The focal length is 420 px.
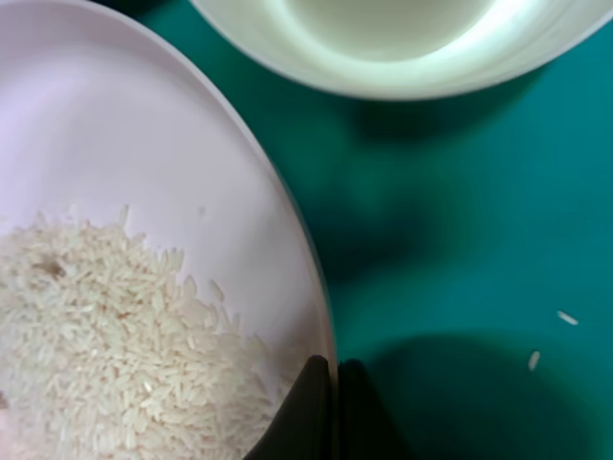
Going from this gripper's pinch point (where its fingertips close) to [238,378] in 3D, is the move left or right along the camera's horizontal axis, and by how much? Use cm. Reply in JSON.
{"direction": "left", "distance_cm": 2.7}

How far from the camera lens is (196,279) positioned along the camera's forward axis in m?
0.135

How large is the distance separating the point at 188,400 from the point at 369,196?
0.088 metres

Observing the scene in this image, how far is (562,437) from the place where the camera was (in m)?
0.128

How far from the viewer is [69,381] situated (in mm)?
150

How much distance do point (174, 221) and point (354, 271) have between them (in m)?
0.061

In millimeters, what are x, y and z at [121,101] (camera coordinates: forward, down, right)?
(134, -40, -58)

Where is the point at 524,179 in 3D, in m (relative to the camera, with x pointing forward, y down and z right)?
(0.123, -0.016, 0.067)

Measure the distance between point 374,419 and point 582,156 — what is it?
10.5cm

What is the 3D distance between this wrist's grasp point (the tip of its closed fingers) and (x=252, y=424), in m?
0.046

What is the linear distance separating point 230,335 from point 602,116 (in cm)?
13.1

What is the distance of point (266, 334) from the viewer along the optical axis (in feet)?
0.409

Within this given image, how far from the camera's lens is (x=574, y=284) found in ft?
0.405

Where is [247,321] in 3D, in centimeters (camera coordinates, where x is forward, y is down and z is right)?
(12.8, 2.8, -1.8)

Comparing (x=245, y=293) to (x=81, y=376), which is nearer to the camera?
(x=245, y=293)

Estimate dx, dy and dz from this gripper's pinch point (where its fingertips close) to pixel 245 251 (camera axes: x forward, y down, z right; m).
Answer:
(0.032, -0.028, -0.024)

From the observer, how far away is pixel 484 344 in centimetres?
13.1

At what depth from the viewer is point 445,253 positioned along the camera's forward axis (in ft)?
0.429

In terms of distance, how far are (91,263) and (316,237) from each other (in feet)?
0.254

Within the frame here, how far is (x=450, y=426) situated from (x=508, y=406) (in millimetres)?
20

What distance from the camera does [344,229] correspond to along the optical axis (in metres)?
0.137

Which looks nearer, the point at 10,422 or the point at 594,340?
the point at 594,340

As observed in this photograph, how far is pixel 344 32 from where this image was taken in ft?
0.427

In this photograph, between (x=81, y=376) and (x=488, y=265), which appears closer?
(x=488, y=265)

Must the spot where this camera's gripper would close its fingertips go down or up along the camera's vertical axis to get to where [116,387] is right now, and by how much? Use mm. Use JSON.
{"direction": "down", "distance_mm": 20}
